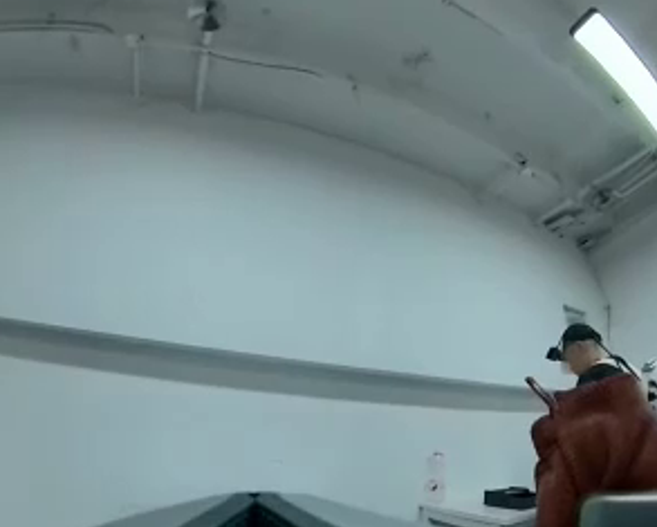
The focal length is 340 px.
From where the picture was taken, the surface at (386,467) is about 5.3 ft away.
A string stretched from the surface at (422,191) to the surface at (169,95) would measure 5.9 ft.
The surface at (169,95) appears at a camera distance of 6.1 ft.
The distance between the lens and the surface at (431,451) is 5.8 ft.
